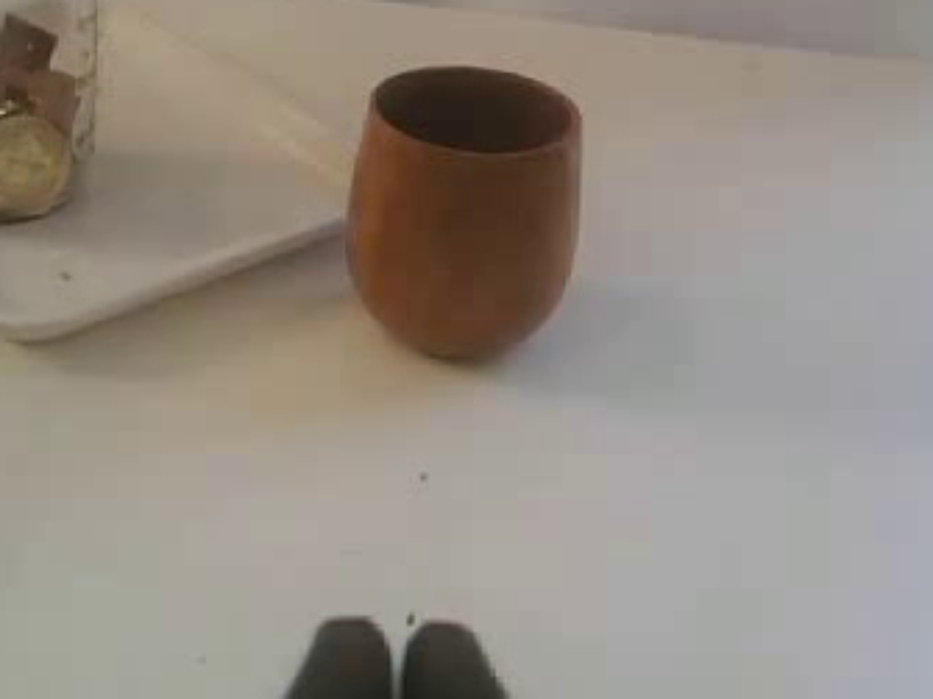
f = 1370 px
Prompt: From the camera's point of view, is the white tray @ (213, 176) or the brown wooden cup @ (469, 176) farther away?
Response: the white tray

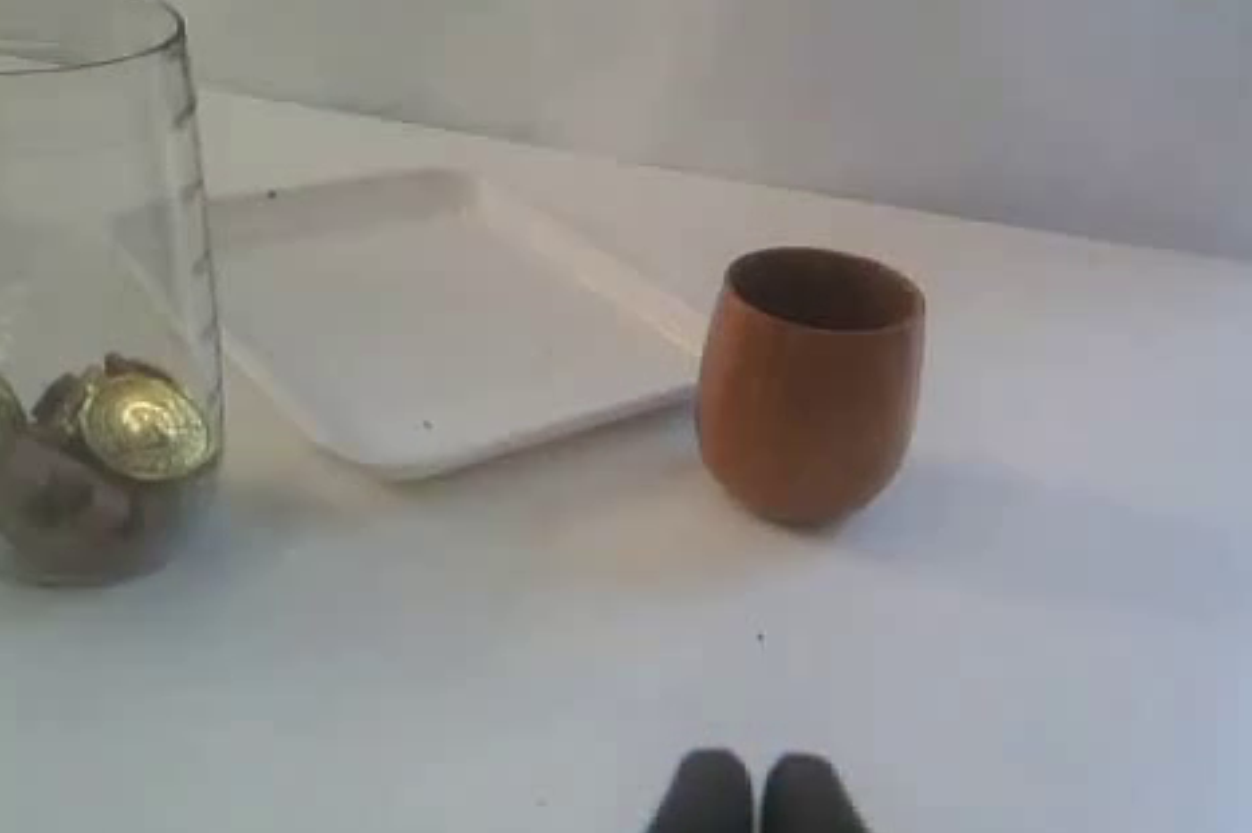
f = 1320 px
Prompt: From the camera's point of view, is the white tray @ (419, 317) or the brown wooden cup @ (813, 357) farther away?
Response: the white tray

